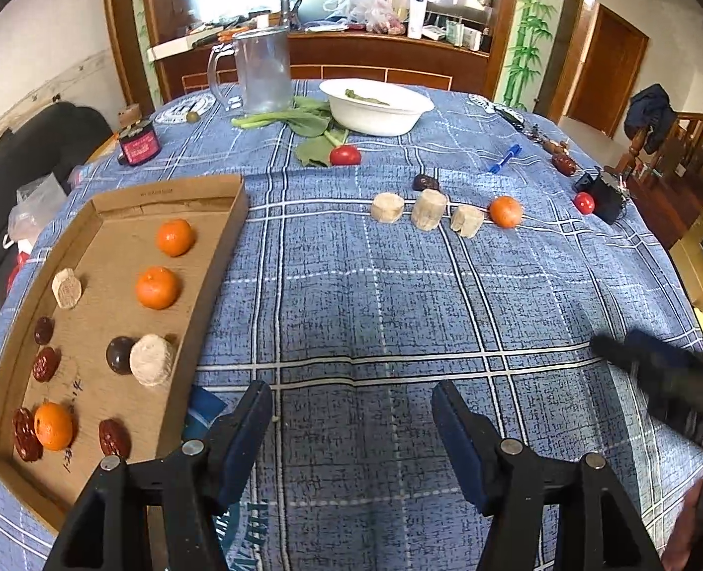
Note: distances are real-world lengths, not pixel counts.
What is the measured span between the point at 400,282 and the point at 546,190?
0.909 feet

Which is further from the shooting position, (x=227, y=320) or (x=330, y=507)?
(x=227, y=320)

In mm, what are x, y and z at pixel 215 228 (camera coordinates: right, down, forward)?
(-123, -53, 254)

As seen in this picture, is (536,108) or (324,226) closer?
(324,226)

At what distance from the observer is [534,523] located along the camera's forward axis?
0.041 m

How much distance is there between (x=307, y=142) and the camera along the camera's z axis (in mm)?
351

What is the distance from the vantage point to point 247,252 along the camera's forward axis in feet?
0.790

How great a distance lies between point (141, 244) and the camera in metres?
0.243

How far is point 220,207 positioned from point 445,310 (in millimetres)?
218

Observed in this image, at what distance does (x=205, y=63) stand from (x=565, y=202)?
1161 mm

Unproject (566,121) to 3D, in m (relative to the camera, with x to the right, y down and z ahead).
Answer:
(2.928, -2.325, 2.972)

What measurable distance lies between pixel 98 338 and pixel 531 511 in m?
0.280

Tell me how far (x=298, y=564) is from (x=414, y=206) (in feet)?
0.900

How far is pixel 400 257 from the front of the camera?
0.242 metres

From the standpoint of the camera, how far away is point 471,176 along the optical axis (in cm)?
31.0

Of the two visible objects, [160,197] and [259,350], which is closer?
[259,350]

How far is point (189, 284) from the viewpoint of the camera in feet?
0.710

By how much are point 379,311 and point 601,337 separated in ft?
0.485

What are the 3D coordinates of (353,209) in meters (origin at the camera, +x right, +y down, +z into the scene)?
(0.002, -0.069, 0.274)

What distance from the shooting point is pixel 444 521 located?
0.127 meters

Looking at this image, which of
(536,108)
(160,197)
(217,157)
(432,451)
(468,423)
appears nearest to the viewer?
(468,423)

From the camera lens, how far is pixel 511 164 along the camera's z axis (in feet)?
1.192

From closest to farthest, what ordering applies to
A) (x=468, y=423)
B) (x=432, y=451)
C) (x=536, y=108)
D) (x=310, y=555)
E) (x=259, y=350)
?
1. (x=468, y=423)
2. (x=310, y=555)
3. (x=432, y=451)
4. (x=259, y=350)
5. (x=536, y=108)
